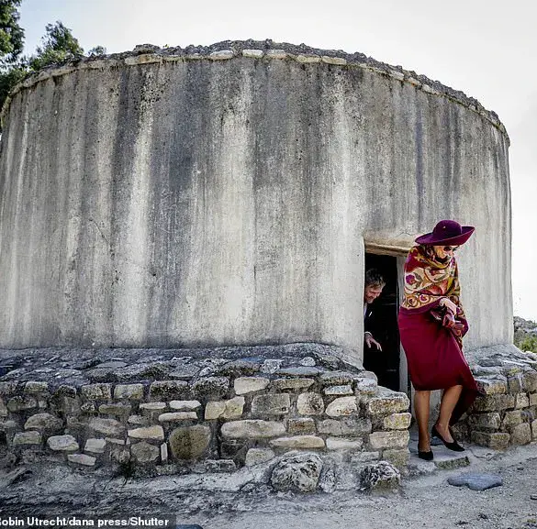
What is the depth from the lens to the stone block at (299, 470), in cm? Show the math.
Opposite edges: (271, 472), (321, 472)
Actual size across the view ≈ 32.0 cm
Size in the image = 321 - 271 = 50 px
Focal length ≈ 620 px
Depth = focal length * actual size / size in the image = 620 * 32.0 / 50 = 396.8 cm
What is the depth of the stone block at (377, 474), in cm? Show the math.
Opposite edges: (360, 476), (400, 476)
Actual size across the view ≈ 26.1 cm
Size in the image = 400 - 360 = 40 px
Depth = focal length * actual size / size in the image = 620 * 26.1 / 40 = 404.6 cm
